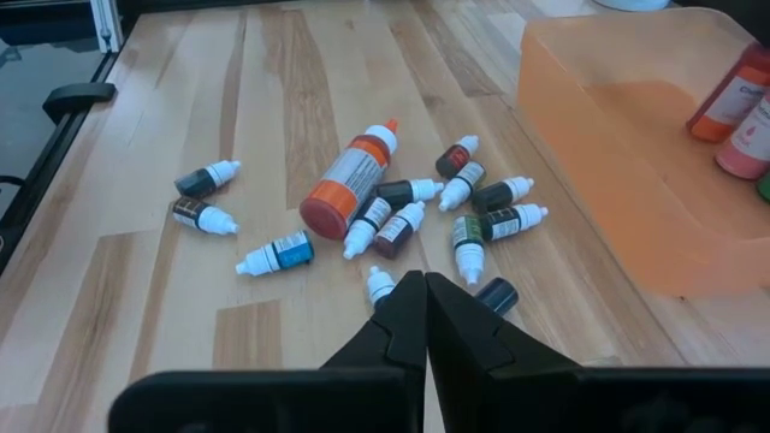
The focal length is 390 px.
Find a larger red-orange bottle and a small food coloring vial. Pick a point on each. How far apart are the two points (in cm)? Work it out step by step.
Larger red-orange bottle: pixel (338, 196), depth ~ 25.3 cm
Small food coloring vial: pixel (290, 251), depth ~ 24.4 cm
Offset across the image ~ 4.5 cm
Depth offset = 25.3 - 24.4 = 0.9 cm
Distance = sqrt(offset across the image**2 + depth offset**2) = sqrt(4.5**2 + 0.9**2) = 4.6 cm
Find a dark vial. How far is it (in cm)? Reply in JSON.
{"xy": [503, 193], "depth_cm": 27.5}
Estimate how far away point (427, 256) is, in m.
0.259
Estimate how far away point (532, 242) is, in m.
0.266
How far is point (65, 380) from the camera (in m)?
0.208
